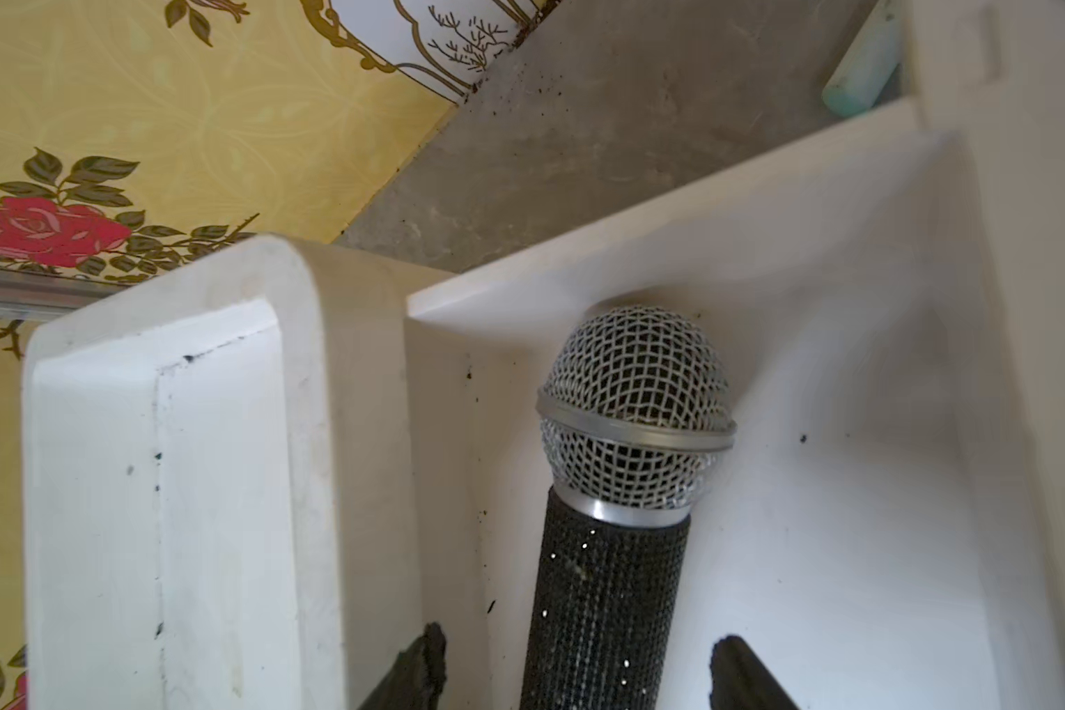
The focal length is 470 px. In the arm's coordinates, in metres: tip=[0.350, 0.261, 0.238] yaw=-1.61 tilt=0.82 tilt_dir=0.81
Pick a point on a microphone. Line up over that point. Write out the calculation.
Microphone: pixel (631, 407)
Spot straight below the gripper: (655, 609)
Error right in the image ≈ 0.003 m
Error up in the image ≈ 0.048 m
Image right, in the arm's axes = (cos(yaw), sin(yaw)) = (cos(-1.61), sin(-1.61)) = (-0.039, -0.999)
Image up, in the arm's axes = (-sin(yaw), cos(yaw)) = (0.999, -0.039)
Move = error right · image right + error up · image up = 0.003 · (-0.039, -0.999) + 0.048 · (0.999, -0.039) = (0.048, -0.005) m
Target = tip + move = (0.350, 0.261) + (0.048, -0.005) = (0.398, 0.256) m
Distance to move = √(0.048² + (-0.005)²) = 0.048 m
Lined up to begin with (within 0.02 m)? 0.048 ≥ 0.02, so no
